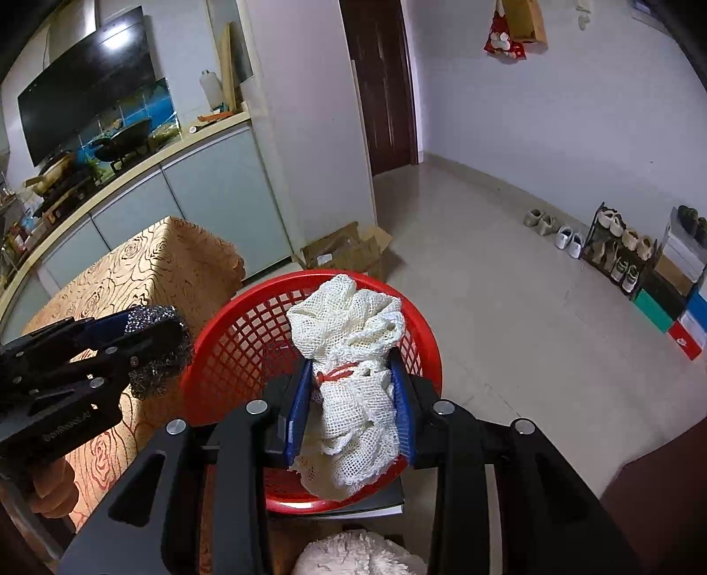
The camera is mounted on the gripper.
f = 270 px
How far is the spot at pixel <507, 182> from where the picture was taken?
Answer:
1.519 metres
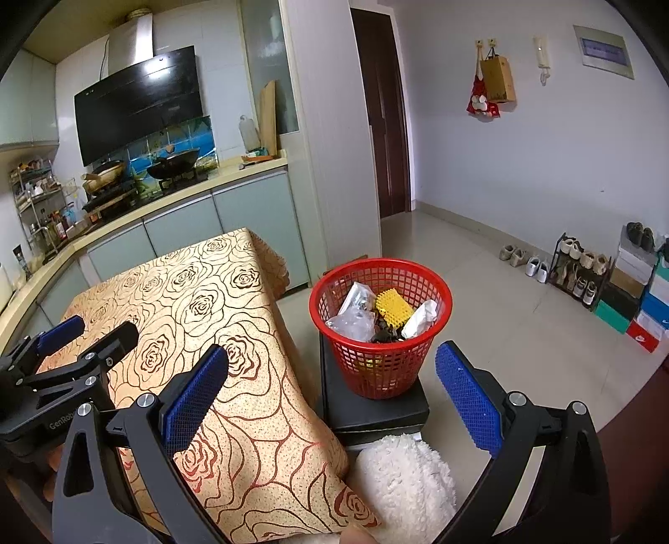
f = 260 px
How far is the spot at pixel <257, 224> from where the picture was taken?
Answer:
1.220 metres
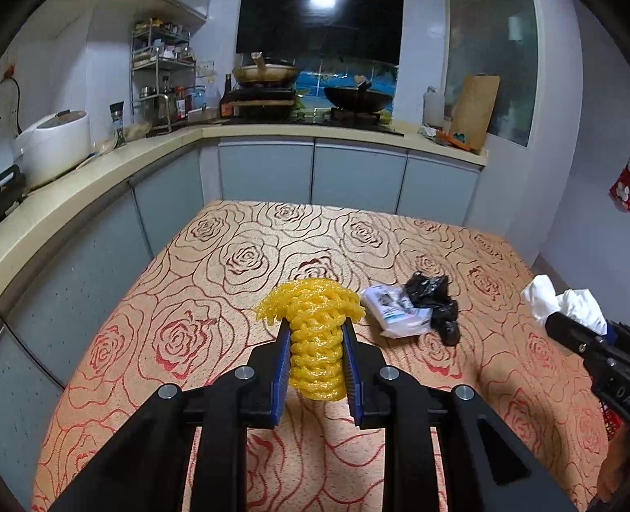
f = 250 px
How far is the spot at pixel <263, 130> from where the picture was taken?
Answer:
0.813 metres
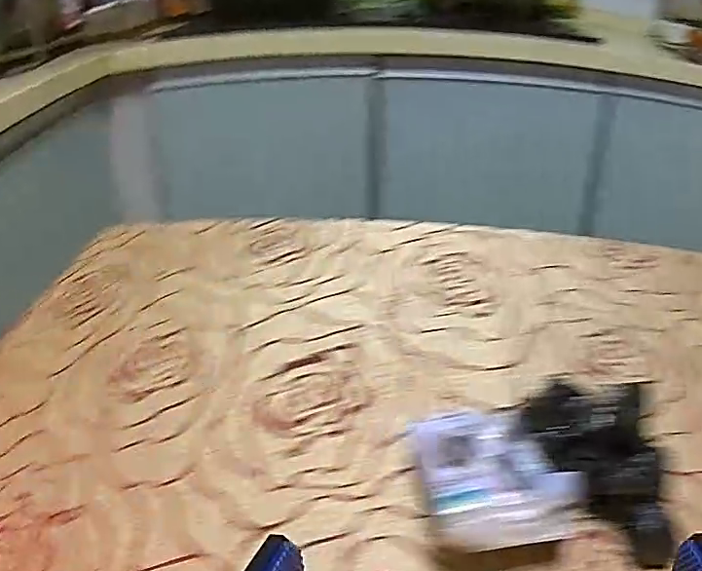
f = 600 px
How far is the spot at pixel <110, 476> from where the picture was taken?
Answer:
0.255 metres
